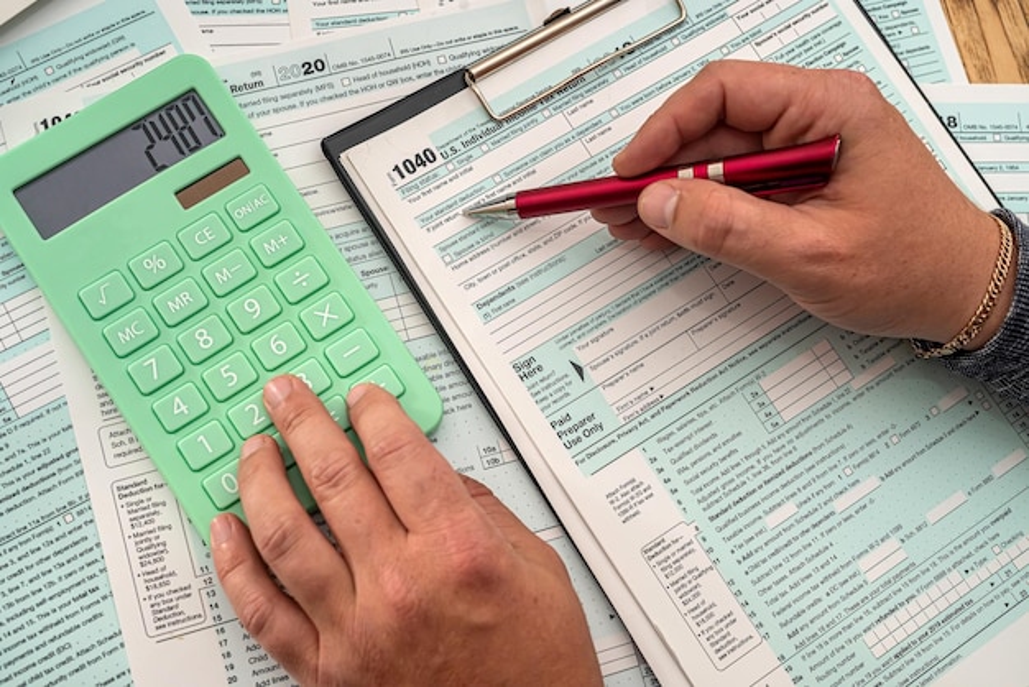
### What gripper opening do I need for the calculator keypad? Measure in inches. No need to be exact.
3 in

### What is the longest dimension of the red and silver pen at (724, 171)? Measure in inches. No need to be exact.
6 in

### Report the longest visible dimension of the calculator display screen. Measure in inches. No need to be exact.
3 in

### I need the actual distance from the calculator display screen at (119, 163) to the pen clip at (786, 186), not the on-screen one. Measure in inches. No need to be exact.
10 in

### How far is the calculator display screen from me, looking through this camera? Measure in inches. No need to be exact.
22 in

